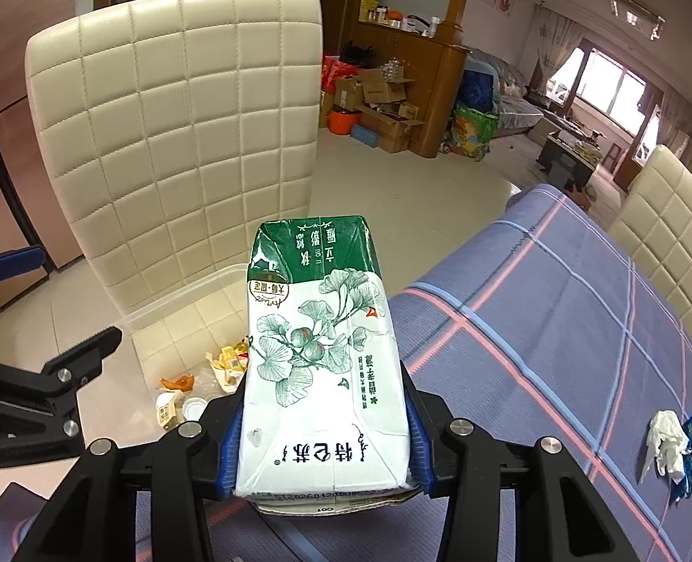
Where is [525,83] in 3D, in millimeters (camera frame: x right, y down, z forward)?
(3111, -3360, 3916)

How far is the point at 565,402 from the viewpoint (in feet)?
0.560

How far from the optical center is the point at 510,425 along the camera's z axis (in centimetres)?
15.6

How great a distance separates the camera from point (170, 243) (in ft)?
1.335

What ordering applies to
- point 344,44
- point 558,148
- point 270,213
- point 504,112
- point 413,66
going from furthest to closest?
point 504,112 → point 558,148 → point 344,44 → point 413,66 → point 270,213

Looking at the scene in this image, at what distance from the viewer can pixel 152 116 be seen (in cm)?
27.8

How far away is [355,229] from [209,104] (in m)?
0.329

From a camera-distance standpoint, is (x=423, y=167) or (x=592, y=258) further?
(x=423, y=167)

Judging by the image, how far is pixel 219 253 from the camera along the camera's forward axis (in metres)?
0.494

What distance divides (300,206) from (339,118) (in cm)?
179.6

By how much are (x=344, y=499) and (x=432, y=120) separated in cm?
223.9

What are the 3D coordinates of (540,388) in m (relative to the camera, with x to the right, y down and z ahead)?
(0.134, 0.071, 0.176)

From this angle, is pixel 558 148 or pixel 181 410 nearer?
pixel 181 410

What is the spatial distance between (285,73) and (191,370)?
459 mm

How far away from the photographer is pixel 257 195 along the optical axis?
463 mm

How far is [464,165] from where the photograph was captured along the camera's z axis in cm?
215.9

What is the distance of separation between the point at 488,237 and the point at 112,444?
1.025 feet

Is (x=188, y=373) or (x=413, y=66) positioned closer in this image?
(x=188, y=373)

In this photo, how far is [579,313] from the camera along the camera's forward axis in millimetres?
231

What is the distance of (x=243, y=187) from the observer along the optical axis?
43.7cm

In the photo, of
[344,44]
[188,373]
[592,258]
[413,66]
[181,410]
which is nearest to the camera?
[592,258]

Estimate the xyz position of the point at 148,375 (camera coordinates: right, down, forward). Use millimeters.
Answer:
(-309, 149, 407)

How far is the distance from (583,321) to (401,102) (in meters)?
2.098
